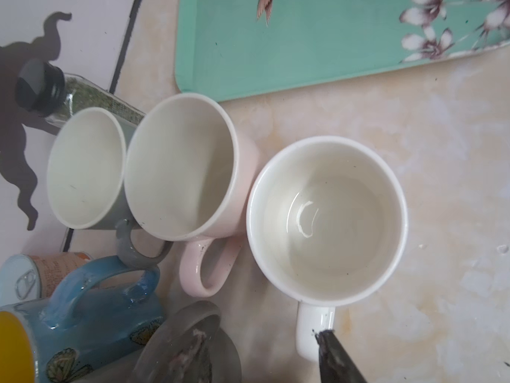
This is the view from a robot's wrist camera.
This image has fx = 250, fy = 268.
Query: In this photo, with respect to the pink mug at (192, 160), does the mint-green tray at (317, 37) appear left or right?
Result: Right
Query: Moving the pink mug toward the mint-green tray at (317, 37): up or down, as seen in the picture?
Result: Up
